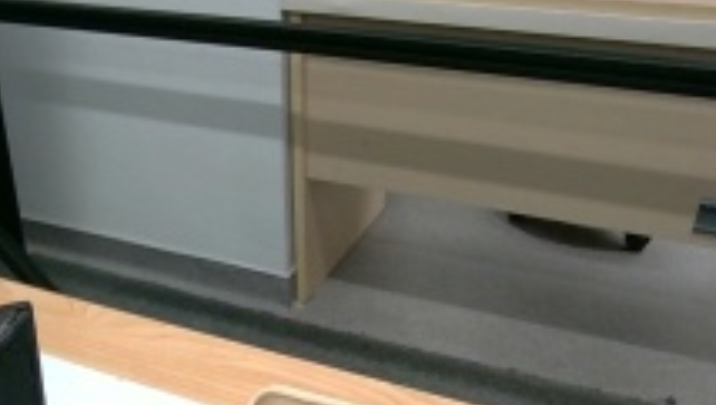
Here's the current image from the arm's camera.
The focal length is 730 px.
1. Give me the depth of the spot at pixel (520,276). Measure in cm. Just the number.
192.1
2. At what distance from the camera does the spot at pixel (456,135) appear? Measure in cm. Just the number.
145.0
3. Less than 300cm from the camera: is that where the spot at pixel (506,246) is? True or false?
True.
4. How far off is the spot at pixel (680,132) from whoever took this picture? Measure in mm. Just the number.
1291
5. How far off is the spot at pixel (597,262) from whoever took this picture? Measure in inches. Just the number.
78.4
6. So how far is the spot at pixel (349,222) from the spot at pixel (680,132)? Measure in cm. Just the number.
89.5
